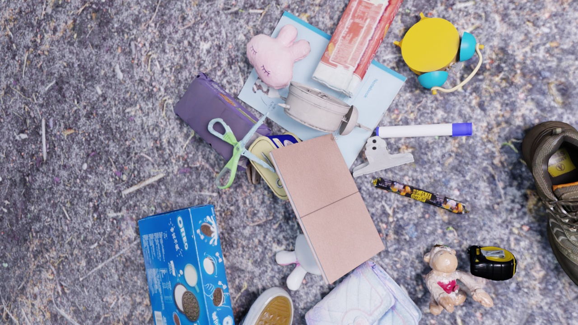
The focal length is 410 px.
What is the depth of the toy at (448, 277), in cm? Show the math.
Opposite edges: (439, 244), (439, 314)
Physical size ≈ 10.4 cm
Size in pixels = 314 - 244 = 70 px
Depth = focal length × physical size / size in pixels = 410 × 10.4 / 70 = 60.9 cm
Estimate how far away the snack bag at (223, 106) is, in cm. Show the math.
Opposite edges: (185, 90), (241, 139)
Physical size ≈ 13.6 cm
Size in pixels = √((241 - 185)² + (139 - 90)²) = 74 px
Depth = focal length × physical size / size in pixels = 410 × 13.6 / 74 = 75.4 cm
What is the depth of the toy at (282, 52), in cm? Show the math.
Opposite edges: (261, 81), (307, 41)
Physical size ≈ 10.5 cm
Size in pixels = √((307 - 261)² + (81 - 41)²) = 61 px
Depth = focal length × physical size / size in pixels = 410 × 10.5 / 61 = 70.6 cm
